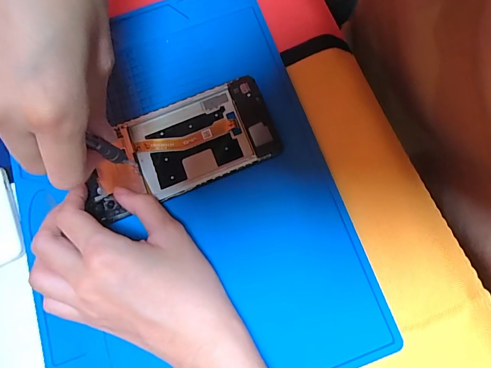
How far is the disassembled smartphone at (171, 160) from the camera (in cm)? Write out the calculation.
Edge pixels: (86, 186), (268, 109)
True size across the view ≈ 15.1 cm
Size in the image = √((268 − 86)² + (186 − 109)²) = 198 px
Focal length ≈ 330 px
Distance from the camera = focal length × true size / size in the image = 330 × 15.1 / 198 = 25.2 cm
